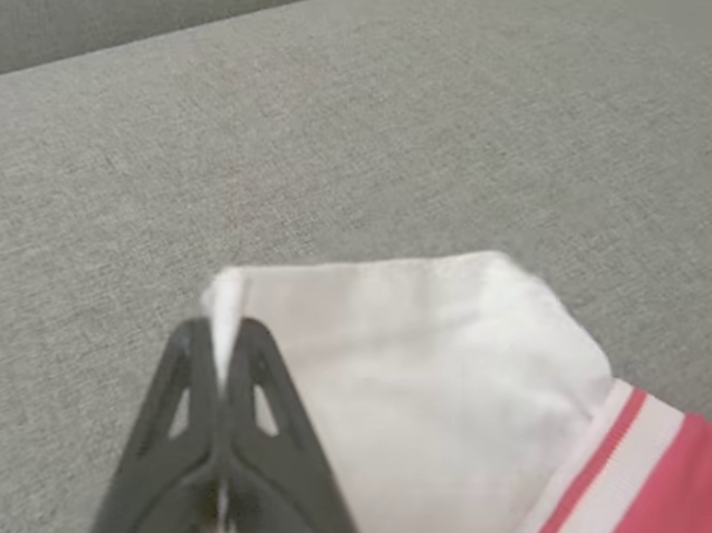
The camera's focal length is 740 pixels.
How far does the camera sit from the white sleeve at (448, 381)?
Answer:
19.0 cm
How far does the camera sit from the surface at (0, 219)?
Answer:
20.3 cm
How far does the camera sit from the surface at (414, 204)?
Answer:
23.6 cm
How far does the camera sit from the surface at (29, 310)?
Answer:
18.6 cm
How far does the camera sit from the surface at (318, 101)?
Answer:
25.8 cm
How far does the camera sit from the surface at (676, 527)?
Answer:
18.9 cm
